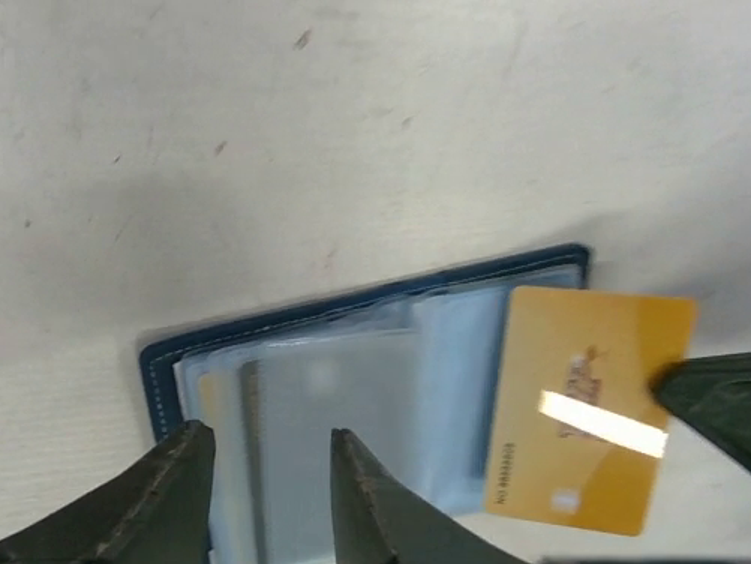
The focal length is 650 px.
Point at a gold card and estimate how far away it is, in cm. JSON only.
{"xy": [588, 410], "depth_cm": 21.5}
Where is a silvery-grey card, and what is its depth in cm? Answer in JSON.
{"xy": [333, 384], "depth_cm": 20.7}
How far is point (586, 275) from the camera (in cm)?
23.5
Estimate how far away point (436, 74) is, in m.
0.181
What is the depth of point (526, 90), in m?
0.193
